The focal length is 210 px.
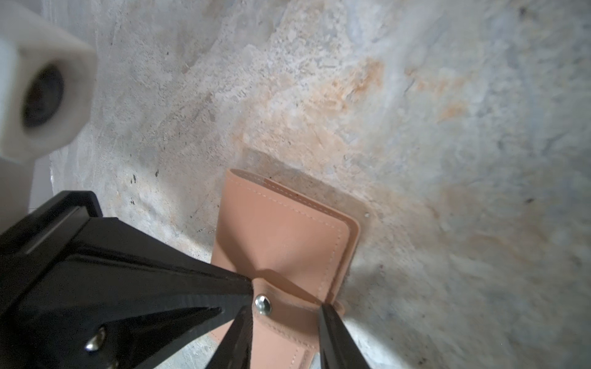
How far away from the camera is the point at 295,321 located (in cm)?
10.9

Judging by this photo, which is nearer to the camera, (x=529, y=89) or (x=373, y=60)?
(x=529, y=89)

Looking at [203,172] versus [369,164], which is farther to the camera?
[203,172]

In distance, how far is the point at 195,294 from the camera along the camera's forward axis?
91mm

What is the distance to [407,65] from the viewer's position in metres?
0.086

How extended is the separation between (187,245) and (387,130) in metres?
0.167

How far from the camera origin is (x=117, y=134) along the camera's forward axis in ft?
0.744

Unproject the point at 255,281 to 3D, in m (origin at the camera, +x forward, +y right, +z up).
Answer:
(0.120, -0.024, -0.054)

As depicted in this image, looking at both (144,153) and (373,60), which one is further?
(144,153)

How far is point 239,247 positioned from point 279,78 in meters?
0.095

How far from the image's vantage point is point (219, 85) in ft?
0.460

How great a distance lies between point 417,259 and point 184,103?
0.586 feet

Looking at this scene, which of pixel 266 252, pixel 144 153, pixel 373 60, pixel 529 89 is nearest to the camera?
pixel 529 89

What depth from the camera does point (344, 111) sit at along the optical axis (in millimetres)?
99

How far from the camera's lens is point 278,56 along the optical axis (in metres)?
0.116

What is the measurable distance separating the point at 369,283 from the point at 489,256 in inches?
1.73

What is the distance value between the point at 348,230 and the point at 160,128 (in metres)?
0.180

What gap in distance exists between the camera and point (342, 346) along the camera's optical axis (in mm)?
64

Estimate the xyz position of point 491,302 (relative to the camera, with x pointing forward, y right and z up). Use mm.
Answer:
(75, 70, -39)

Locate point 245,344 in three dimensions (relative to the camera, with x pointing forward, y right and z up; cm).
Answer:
(7.1, -1.8, -5.4)

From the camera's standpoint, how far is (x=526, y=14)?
7.1cm

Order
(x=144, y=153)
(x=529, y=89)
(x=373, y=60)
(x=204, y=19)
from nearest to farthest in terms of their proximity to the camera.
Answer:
(x=529, y=89), (x=373, y=60), (x=204, y=19), (x=144, y=153)
